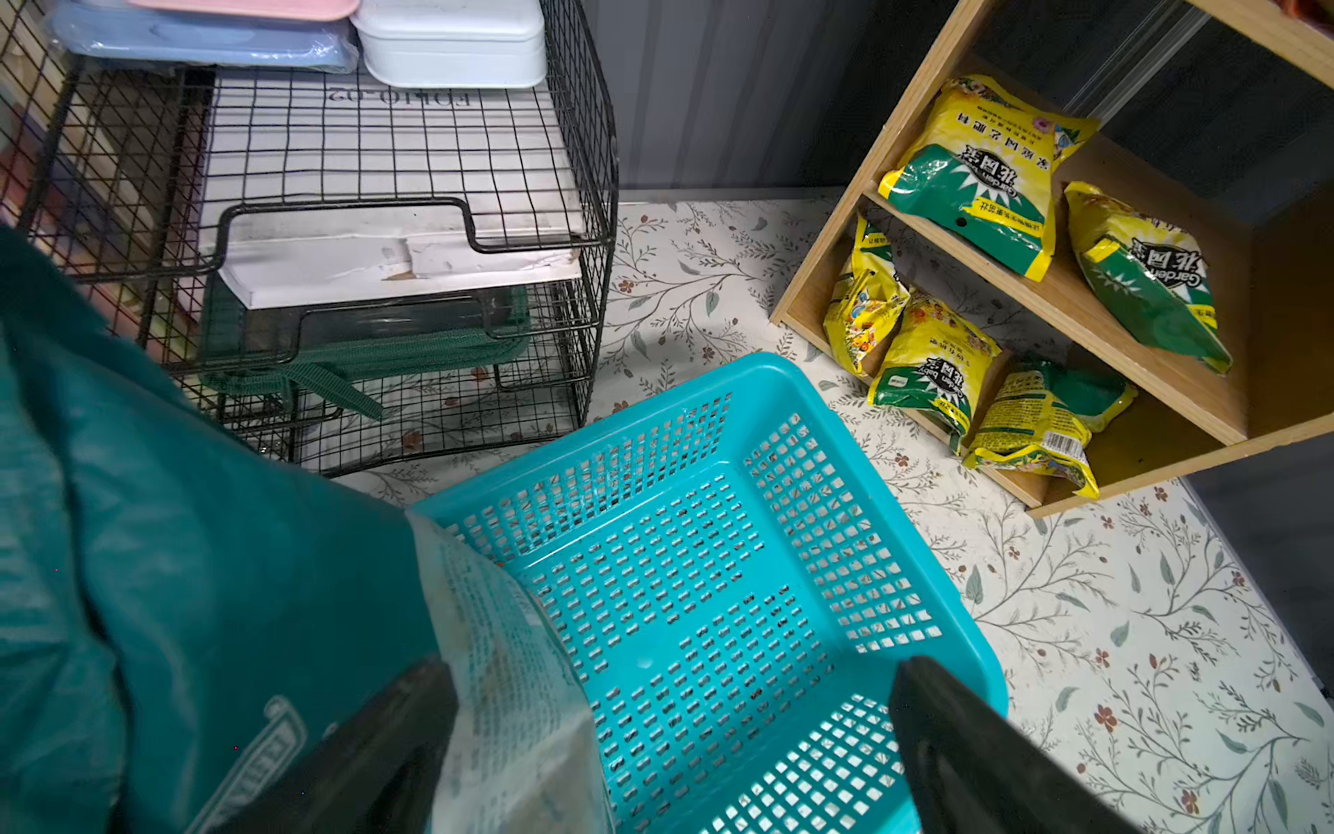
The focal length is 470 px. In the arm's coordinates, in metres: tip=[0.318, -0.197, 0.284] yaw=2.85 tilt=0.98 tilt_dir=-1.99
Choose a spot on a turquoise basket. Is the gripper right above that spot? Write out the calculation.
Turquoise basket: pixel (794, 405)
Where the gripper would land: (596, 684)
Gap right in the picture ≈ 0.127 m
Gap up in the picture ≈ 0.166 m
Picture right, in the arm's axes = (cos(yaw), sin(yaw)) = (cos(2.85), sin(2.85)) = (-0.958, 0.287)
Picture up, in the arm's axes = (-sin(yaw), cos(yaw)) = (-0.287, -0.958)
Move = gap right * picture right + gap up * picture up = 0.127 * (-0.958, 0.287) + 0.166 * (-0.287, -0.958) = (-0.169, -0.123) m
New position = tip + move = (0.318, -0.197) + (-0.169, -0.123) = (0.149, -0.320) m
Distance to move = sqrt((-0.169)^2 + (-0.123)^2) = 0.209 m
Lined up (within 0.02 m)? 0.209 >= 0.02, so no
